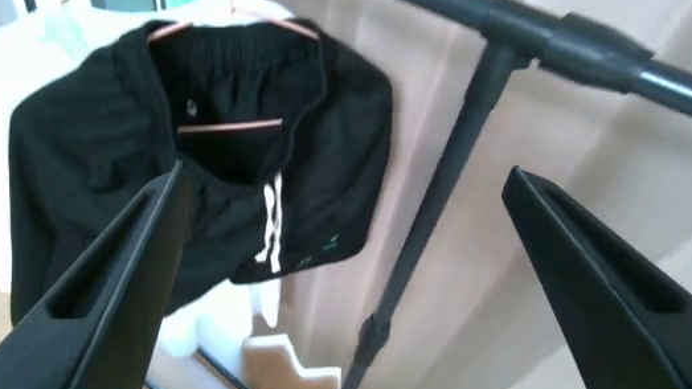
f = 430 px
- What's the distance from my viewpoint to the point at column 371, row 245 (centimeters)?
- 81.4 cm.
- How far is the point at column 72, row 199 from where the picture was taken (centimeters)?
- 40.8 cm.
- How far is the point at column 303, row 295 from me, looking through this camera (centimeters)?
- 99.0 cm.
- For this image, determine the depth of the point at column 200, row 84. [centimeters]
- 43.8 cm.
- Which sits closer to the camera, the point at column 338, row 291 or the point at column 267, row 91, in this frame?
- The point at column 267, row 91.
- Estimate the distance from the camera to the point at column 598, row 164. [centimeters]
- 46.2 cm.
